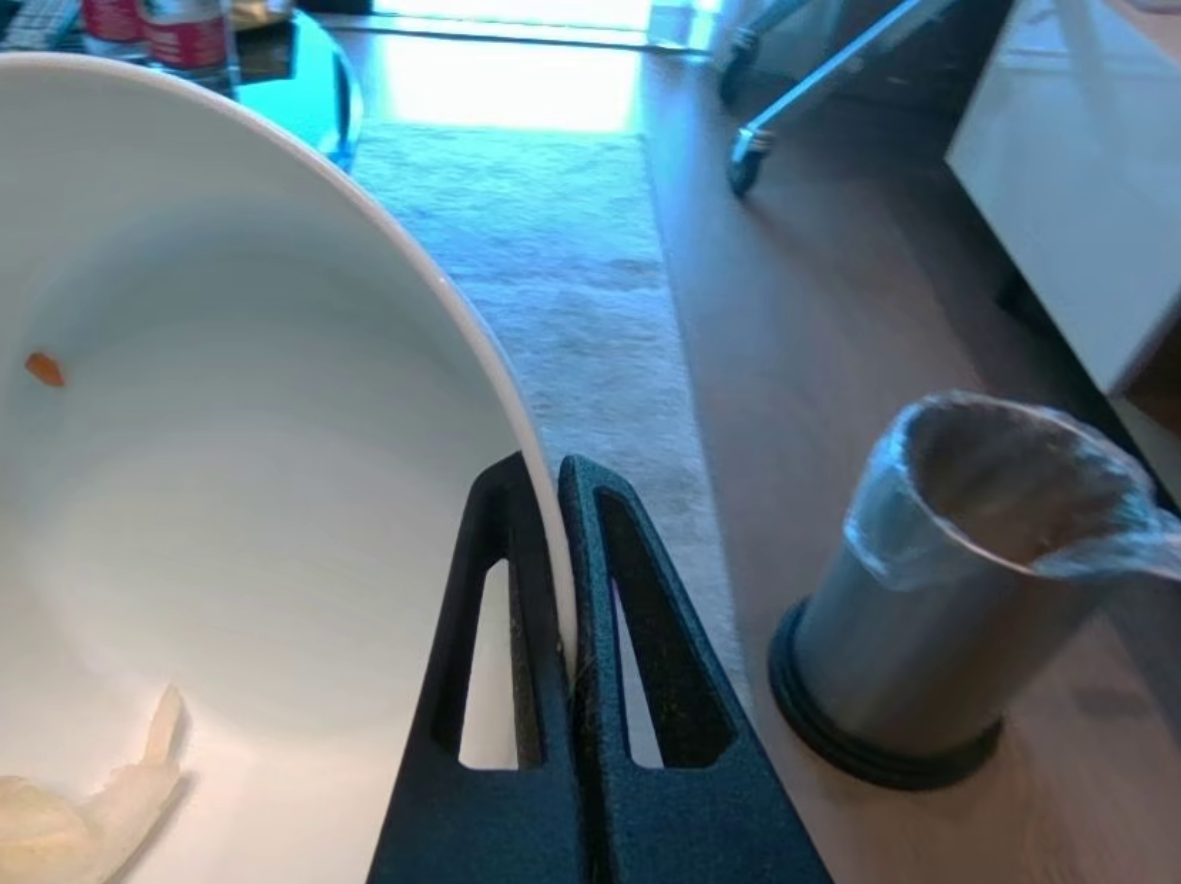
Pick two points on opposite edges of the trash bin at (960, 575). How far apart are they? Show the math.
Actual span ≈ 37.3 cm
Opposite edges: (777, 703), (1132, 455)
Apparent span = sqrt((1132 - 777)^2 + (703 - 455)^2) = 433 px
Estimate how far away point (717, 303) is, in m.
1.383
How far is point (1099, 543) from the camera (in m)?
0.679
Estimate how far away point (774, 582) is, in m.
1.025
